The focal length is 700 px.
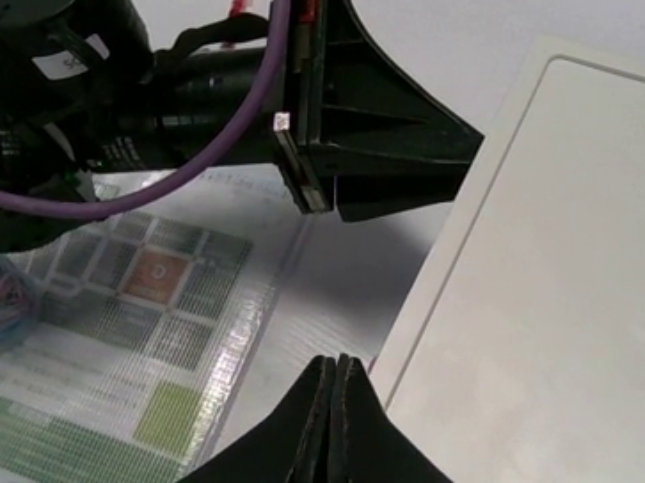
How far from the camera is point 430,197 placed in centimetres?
33.4

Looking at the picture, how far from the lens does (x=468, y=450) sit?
216mm

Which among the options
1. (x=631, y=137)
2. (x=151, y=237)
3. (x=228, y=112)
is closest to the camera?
(x=631, y=137)

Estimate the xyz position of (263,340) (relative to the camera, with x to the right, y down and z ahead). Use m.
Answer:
(-0.035, 0.060, 0.422)

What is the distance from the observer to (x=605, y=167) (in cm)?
25.9

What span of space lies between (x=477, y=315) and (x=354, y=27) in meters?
0.156

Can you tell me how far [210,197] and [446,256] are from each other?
0.255 metres

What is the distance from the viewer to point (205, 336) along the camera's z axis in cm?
42.5

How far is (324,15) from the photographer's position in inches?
12.84

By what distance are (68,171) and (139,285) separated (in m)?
0.117

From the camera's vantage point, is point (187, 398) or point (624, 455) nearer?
point (624, 455)

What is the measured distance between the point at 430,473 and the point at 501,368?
0.151 m

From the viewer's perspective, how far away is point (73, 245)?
0.474 metres

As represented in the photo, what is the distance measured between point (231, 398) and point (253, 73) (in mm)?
187

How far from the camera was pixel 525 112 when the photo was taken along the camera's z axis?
0.279 m

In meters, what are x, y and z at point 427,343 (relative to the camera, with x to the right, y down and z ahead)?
(0.036, 0.035, 0.237)

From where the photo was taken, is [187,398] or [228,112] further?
[187,398]

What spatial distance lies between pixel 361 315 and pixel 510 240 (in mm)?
179

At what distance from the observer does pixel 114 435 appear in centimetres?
40.3

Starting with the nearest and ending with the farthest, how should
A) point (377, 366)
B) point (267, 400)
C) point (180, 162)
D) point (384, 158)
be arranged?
point (377, 366) < point (384, 158) < point (180, 162) < point (267, 400)

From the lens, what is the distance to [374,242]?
442 mm

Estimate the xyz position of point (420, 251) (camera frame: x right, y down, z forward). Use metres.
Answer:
(0.061, 0.007, 0.433)

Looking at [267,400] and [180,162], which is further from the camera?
[267,400]
